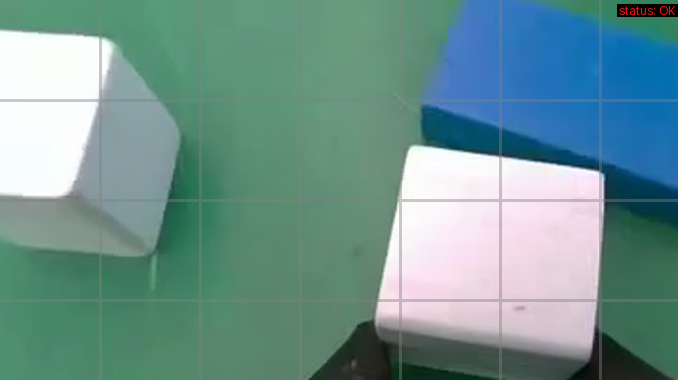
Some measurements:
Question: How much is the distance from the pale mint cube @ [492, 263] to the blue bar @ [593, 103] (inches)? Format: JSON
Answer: {"value_in": 1.6}

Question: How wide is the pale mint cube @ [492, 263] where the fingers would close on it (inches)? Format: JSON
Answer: {"value_in": 1.2}

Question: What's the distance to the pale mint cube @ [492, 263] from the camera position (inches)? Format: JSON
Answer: {"value_in": 3.6}

